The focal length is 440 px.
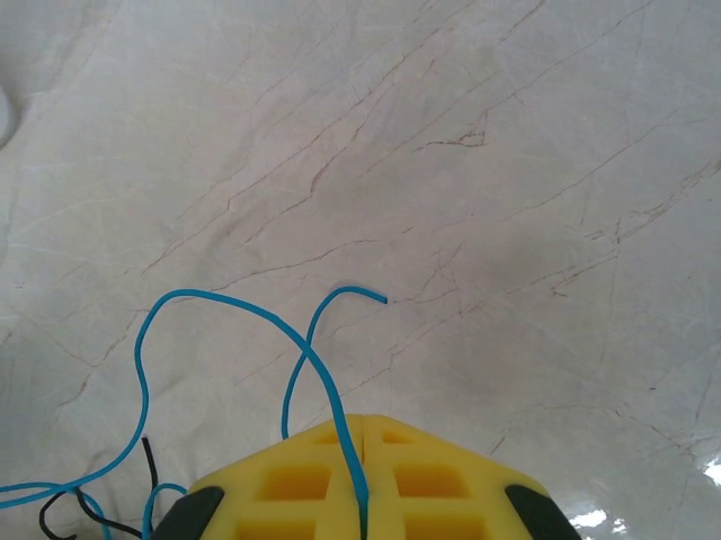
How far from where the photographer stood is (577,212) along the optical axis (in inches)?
4.79

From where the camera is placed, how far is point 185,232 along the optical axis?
17.1 centimetres

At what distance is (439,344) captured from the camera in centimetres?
13.5

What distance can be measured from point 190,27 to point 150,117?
0.039 m

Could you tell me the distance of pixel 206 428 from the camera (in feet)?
0.546

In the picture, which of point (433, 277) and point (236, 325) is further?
point (236, 325)

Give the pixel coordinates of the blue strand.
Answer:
[327, 387]

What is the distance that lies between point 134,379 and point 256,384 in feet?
0.193

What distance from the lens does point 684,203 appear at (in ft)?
0.369

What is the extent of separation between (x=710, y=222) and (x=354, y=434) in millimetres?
104

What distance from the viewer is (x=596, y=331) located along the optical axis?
0.392ft

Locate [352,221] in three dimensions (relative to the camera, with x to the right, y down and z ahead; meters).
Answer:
(-0.001, -0.017, 0.146)

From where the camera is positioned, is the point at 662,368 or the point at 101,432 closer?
the point at 662,368

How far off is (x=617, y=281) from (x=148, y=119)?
17.9cm

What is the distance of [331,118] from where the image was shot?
0.490ft

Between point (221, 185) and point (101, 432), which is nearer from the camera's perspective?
point (221, 185)

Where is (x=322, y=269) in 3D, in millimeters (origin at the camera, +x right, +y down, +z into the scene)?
(-11, -1, 150)

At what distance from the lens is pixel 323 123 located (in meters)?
0.150
